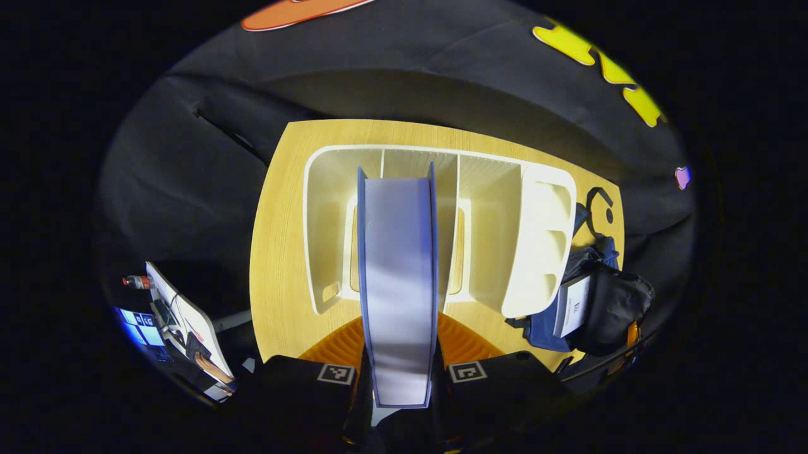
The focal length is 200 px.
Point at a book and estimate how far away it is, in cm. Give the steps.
Pixel: (399, 284)
Edge pixels: (360, 295), (438, 293)
Span in pixels = √((438 - 360)² + (295 - 293)²) = 78 px
Physical span ≈ 4.3 cm
Depth = focal length × physical span / span in pixels = 200 × 4.3 / 78 = 11.0 cm
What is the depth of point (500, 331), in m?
0.338
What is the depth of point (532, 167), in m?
0.186
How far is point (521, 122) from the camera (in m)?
0.297
